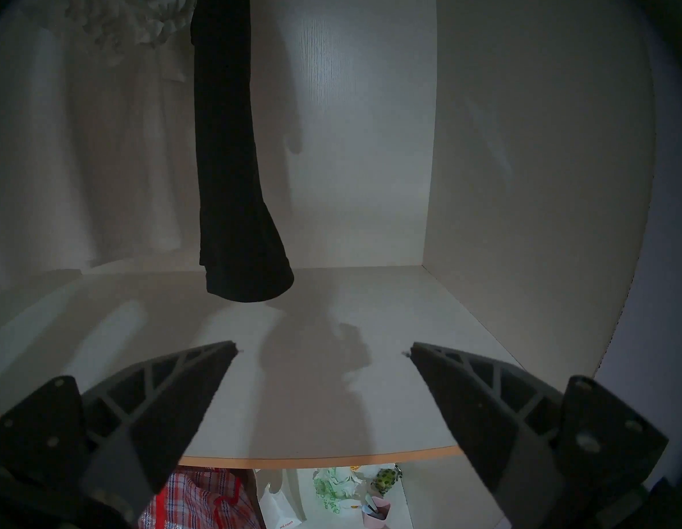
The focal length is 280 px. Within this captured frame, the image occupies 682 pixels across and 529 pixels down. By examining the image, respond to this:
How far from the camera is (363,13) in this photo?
539 millimetres

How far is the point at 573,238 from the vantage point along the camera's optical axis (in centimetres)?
30.2

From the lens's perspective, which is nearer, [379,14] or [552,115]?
[552,115]

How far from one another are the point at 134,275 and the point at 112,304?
0.523ft

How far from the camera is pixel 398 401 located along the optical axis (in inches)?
13.32

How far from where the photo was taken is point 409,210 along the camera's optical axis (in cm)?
71.5

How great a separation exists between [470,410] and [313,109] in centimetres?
66.6

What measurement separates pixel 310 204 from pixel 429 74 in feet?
1.35

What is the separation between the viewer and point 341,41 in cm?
55.9

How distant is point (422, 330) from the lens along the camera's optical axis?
491 mm

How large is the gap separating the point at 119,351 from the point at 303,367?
31.2 cm

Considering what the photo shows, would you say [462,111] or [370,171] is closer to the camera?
[462,111]

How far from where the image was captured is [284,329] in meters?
0.48

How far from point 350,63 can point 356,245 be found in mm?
421

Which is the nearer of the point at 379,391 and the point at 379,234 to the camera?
the point at 379,391

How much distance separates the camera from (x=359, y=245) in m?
0.73

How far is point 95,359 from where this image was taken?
377 millimetres

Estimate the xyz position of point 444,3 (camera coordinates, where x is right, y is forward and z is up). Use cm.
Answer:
(23.2, 51.2, 56.9)

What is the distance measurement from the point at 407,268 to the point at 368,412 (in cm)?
49.3

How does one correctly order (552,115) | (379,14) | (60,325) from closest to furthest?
1. (552,115)
2. (60,325)
3. (379,14)

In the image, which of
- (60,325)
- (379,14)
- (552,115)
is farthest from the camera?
(379,14)

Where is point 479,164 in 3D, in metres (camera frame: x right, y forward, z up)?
(0.250, 0.489, 0.181)

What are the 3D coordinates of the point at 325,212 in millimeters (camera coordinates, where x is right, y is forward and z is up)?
(-37, 693, 130)
